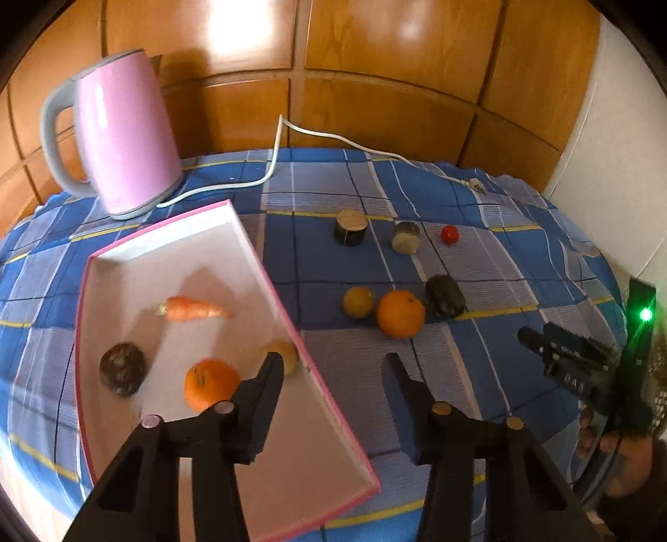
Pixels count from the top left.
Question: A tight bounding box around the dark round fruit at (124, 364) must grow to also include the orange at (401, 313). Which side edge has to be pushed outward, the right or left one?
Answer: right

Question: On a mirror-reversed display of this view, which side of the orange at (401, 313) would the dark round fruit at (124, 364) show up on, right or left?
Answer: right

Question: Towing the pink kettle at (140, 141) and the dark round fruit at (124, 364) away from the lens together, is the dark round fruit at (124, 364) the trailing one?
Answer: yes

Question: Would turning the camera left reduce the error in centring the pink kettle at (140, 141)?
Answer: yes

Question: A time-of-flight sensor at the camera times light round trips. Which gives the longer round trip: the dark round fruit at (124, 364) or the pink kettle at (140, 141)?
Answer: the pink kettle

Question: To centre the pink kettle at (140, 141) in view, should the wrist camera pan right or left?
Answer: left

